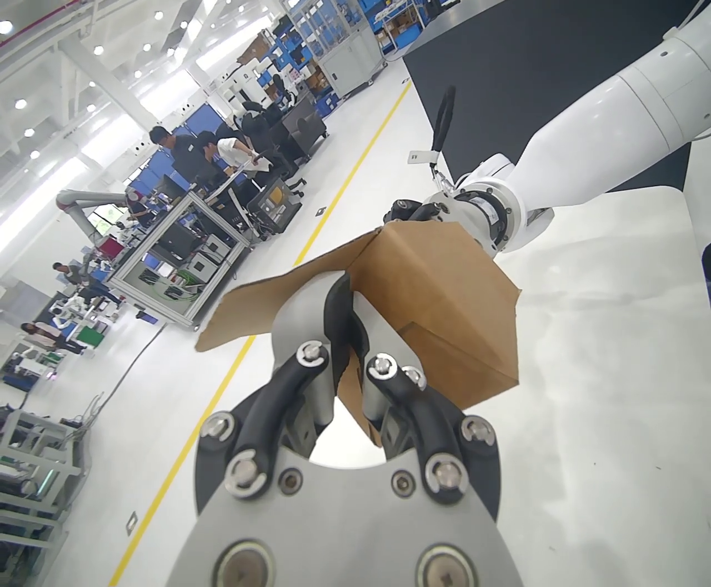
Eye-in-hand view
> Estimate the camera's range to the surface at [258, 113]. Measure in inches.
142.2 inches
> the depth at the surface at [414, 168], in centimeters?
217.0 centimeters
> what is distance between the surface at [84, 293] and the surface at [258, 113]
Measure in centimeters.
579.6 centimeters
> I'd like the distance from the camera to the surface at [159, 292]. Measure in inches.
102.3 inches
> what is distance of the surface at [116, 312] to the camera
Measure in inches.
231.7 inches
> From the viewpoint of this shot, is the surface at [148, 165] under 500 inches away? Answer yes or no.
yes
